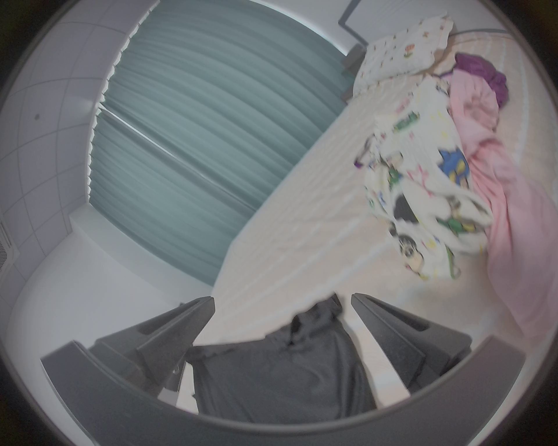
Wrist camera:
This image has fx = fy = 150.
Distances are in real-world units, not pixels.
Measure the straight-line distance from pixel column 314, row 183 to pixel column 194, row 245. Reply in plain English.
Around 1.889 m.

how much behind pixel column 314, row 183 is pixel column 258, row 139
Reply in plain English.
It's 0.671 m deeper.

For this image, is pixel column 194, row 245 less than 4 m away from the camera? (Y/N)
Y

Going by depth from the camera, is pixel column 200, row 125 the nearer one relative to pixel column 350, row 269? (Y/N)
N

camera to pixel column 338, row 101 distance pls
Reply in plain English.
1.028 m from the camera.

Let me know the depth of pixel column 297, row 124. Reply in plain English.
Around 1.136 m.

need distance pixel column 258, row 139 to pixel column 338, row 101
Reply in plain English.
approx 0.785 m

